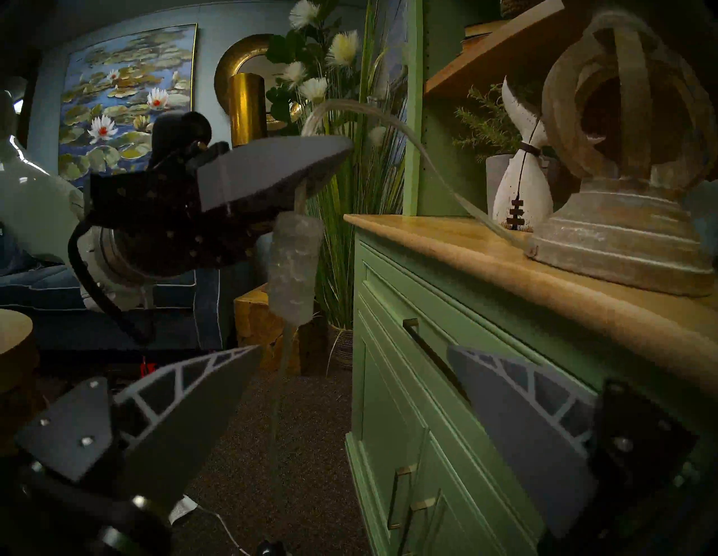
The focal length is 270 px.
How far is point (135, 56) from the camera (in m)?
1.544
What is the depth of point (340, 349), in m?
1.342
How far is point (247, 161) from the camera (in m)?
0.127
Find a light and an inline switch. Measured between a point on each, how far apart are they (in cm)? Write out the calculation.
Light: at (622, 218), depth ≈ 12.6 cm
Inline switch: at (293, 268), depth ≈ 14.3 cm
Offset in the image plane ≈ 18.5 cm
Depth offset = 14.3 − 12.6 = 1.7 cm
Distance = √(offset in the image plane² + depth offset²) = √(18.5² + 1.7²) = 18.6 cm
